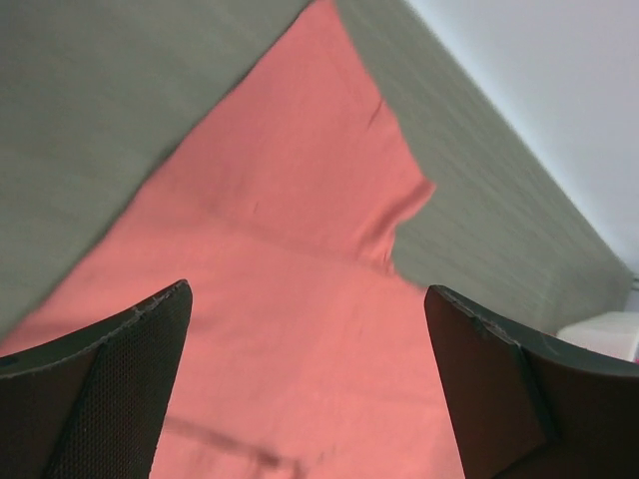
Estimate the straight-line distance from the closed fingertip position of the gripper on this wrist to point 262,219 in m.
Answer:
0.15

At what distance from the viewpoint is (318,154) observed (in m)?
0.31

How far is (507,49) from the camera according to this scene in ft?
1.16

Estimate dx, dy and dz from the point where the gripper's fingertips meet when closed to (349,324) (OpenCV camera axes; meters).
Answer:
(0.030, 0.056, 0.202)

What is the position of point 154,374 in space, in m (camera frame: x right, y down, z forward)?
(-0.048, 0.038, 0.112)

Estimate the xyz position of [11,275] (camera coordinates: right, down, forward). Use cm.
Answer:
(-16.7, 1.9, 21.0)

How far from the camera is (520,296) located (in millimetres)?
513

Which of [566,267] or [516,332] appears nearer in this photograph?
[516,332]

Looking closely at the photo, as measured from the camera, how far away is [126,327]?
96mm

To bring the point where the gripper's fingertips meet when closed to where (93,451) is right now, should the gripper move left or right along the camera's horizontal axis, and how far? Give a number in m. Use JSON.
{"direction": "left", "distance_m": 0.044}

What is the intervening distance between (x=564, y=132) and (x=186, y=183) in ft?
1.35

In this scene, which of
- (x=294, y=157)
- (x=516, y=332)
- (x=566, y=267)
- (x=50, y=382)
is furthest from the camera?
(x=566, y=267)

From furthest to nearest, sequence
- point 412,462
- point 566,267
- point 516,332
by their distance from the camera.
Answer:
point 566,267
point 412,462
point 516,332

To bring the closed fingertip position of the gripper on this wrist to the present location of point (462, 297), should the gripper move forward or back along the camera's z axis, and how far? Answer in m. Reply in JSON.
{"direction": "back", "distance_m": 0.025}

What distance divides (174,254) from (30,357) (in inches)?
7.27

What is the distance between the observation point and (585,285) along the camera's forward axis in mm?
624

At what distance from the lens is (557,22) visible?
30.7 centimetres

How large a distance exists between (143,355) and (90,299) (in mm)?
157

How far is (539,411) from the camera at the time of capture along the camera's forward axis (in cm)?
7.5

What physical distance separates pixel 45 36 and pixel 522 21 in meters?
0.34

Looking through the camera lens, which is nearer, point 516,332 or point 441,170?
point 516,332

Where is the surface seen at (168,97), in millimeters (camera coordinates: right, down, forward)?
(-94, -89, 240)

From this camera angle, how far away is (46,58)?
204 mm

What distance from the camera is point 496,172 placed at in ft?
1.45

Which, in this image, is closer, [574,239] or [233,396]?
[233,396]

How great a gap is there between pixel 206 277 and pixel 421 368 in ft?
0.86

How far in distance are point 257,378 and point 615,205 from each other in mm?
541
